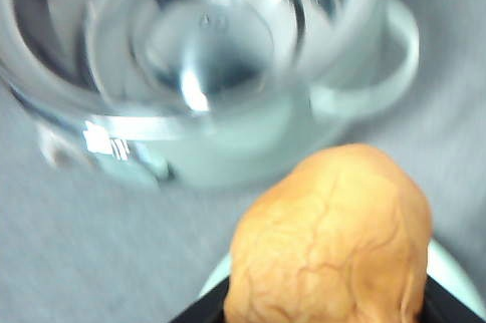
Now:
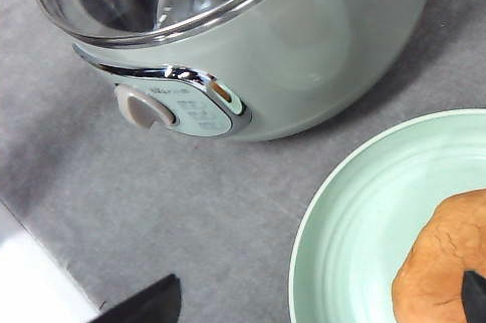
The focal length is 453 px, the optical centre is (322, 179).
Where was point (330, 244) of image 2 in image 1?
hidden
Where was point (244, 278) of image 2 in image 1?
[137, 312]
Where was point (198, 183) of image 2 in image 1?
[103, 201]
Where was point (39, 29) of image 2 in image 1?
out of view
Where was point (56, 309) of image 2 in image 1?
out of view
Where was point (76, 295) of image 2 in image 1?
out of view
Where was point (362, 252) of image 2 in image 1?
hidden
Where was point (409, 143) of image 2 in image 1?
hidden
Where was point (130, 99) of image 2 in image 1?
[53, 142]
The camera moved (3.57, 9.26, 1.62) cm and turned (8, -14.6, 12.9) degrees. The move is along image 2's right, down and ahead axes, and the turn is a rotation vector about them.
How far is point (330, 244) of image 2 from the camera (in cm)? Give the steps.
Match in image 1: hidden, so can't triangulate
Estimated depth: about 29.6 cm
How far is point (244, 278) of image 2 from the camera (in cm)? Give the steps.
Match in image 1: (137, 312)
Lens distortion: small
Without the rotation = (137, 312) rotated by (-8, 14.6, -12.9) degrees = (295, 399)
Parallax in y = 399 - 278 = 121 px
Pixels from centre = 399 - 179 = 220 px
Depth = (focal length * move down - pixels from centre * move ahead) / parallax = (453 * 9.26 - 220 * 1.62) / 121 = (4194.78 - 356.4) / 121 = 3838.38 / 121 = 31.7 cm
